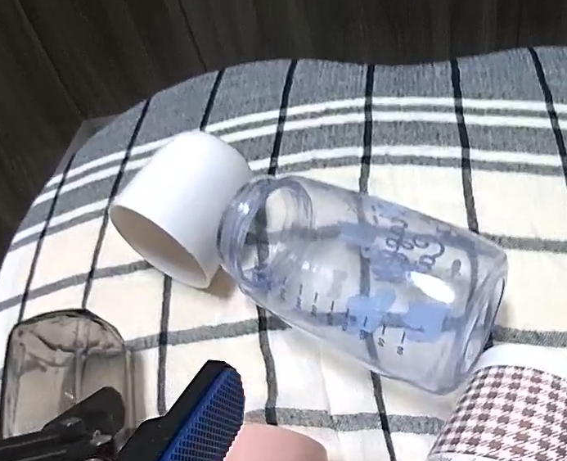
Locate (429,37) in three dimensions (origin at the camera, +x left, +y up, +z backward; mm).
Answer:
(-236, 334, -797)

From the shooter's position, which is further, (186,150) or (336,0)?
(336,0)

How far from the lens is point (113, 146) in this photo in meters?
0.392

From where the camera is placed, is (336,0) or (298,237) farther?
(336,0)

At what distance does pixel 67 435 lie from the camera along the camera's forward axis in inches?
6.00

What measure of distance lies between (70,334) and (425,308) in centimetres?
21.2

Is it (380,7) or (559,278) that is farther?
(380,7)

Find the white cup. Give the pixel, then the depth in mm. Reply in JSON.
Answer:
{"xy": [177, 221], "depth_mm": 241}

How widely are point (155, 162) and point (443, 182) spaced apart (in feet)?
0.535

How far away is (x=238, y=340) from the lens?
0.260 meters

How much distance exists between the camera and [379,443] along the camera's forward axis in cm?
20.9

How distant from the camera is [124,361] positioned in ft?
0.884

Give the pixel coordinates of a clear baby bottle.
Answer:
[365, 285]

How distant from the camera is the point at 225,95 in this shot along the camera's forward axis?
38.9cm

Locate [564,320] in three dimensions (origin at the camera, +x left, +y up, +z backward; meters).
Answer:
(-0.133, -0.045, -0.212)

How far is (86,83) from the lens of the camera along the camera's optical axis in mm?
1067

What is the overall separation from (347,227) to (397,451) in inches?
3.99

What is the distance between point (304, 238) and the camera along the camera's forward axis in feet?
0.688

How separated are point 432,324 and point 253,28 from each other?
2.637 ft
